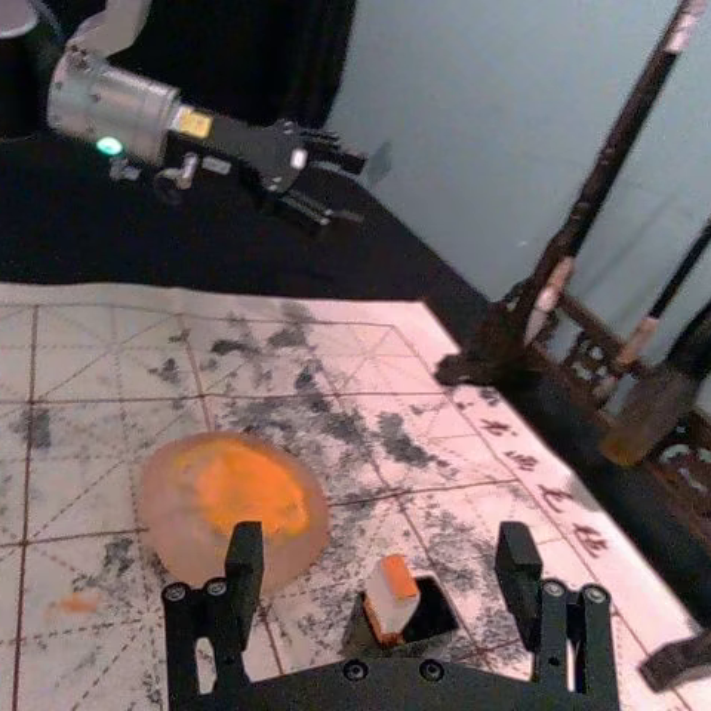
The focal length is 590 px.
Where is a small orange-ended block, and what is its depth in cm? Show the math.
Pixel: (391, 599)
Edges: (377, 564), (402, 626)
Span in pixels = √((402 - 377)² + (626 - 564)²) = 67 px
Real span ≈ 2.5 cm
Depth = focal length × real span / span in pixels = 590 × 2.5 / 67 = 22.0 cm
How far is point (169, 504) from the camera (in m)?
0.292
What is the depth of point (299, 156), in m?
0.428
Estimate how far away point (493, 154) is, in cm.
65.4
